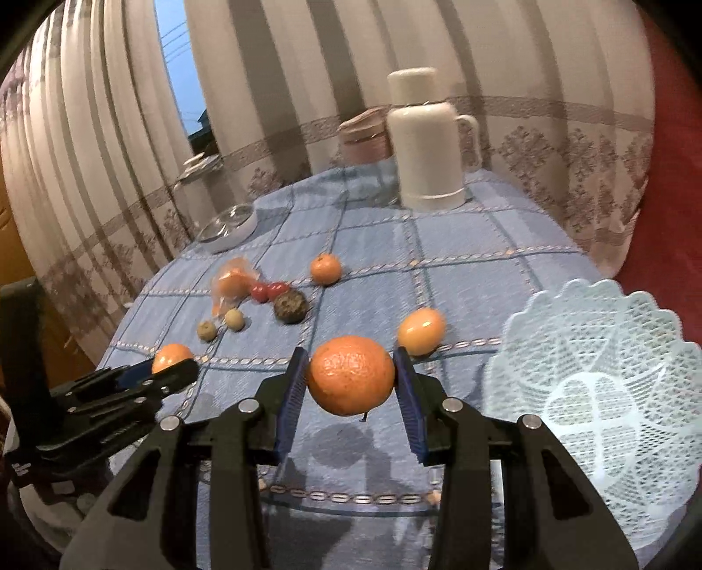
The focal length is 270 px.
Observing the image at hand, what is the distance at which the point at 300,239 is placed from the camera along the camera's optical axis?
458 mm

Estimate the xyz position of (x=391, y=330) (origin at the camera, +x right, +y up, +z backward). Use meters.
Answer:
(0.043, -0.042, -0.260)

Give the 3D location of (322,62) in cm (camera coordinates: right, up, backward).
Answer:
(-5.9, 53.7, -47.7)

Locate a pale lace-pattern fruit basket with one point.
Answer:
(606, 382)

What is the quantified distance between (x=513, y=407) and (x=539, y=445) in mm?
118

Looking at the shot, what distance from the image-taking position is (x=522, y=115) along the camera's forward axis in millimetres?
424

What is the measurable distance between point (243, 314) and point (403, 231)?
10.18 inches

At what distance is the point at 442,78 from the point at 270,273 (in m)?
0.59

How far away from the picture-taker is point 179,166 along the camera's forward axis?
616 mm

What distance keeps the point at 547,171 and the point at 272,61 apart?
791 mm

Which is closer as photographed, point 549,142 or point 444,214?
point 444,214

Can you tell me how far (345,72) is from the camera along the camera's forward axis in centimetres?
49.0

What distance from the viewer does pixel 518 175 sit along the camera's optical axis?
20.78 inches

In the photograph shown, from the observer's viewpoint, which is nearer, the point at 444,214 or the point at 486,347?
the point at 486,347

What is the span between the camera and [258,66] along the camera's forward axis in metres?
0.48

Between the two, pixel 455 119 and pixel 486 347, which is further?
pixel 455 119

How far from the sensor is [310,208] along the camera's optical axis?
1.851 feet

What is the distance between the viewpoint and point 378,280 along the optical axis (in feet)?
1.06
